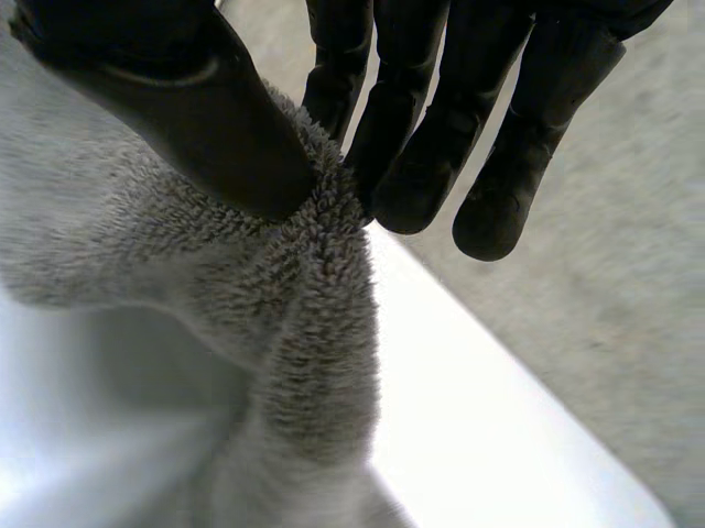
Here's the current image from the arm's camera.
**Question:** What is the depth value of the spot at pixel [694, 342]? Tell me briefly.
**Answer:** About 59.4 cm.

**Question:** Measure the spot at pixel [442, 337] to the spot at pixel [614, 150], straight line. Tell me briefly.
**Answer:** roughly 36.4 cm

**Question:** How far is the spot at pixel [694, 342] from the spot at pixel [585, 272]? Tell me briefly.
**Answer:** They're about 16.5 cm apart.

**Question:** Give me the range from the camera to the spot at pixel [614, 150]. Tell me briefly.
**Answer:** Roughly 61.7 cm.

